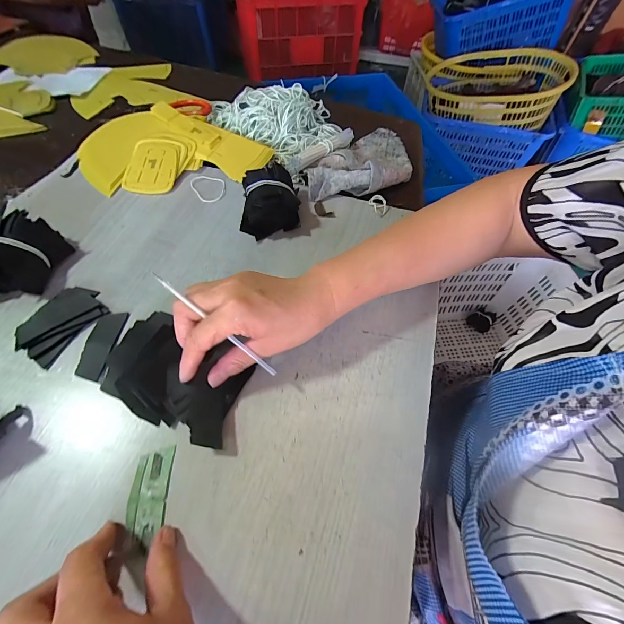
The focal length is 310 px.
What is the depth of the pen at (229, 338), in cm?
25.6
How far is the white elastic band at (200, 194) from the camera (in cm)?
44.4
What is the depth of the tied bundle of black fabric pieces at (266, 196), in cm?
39.5
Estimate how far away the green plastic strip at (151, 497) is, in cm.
24.1
